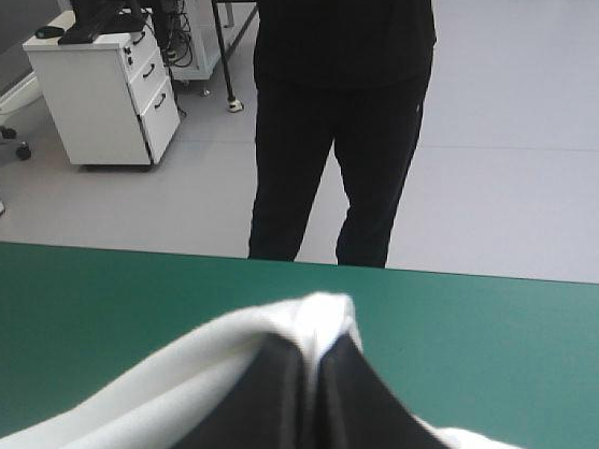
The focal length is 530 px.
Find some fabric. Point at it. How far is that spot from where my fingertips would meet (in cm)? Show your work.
Where the fingertips would meet: pixel (307, 350), depth ≈ 12.2 cm
Fabric: pixel (332, 32), depth ≈ 98.7 cm
Forward = object depth - fingertip depth = 98.7 - 12.2 = 86.5 cm
Right of the fingertips ≈ 5.6 cm
Down from the fingertips ≈ -36.4 cm
Distance = sqrt(forward^2 + right^2 + down^2) = sqrt(86.5^2 + 5.6^2 + (-36.4)^2) = 94.0 cm
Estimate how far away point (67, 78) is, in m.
2.157
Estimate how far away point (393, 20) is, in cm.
98.1
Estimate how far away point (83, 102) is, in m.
2.217
